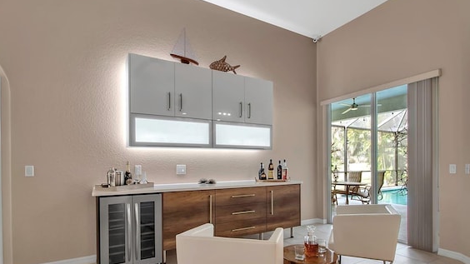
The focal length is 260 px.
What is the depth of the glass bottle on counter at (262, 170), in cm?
427.3
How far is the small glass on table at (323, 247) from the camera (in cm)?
231.4
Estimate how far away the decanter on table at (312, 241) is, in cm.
217.6
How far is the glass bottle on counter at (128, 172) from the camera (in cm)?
306.6
